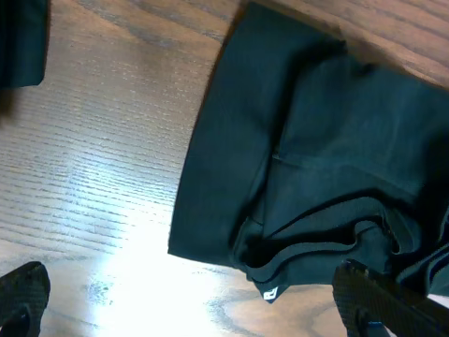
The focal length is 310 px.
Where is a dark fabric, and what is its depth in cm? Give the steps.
Position in the image: (336, 168)
Edge pixels: (308, 283), (401, 74)
Size in pixels = √((401 - 308)² + (283 - 74)²) = 229 px
Actual size ≈ 19.1 cm
Distance from the camera = focal length × actual size / size in pixels = 310 × 19.1 / 229 = 25.9 cm
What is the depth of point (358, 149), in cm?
25.3
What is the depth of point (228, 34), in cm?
22.4
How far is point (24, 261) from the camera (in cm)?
25.9
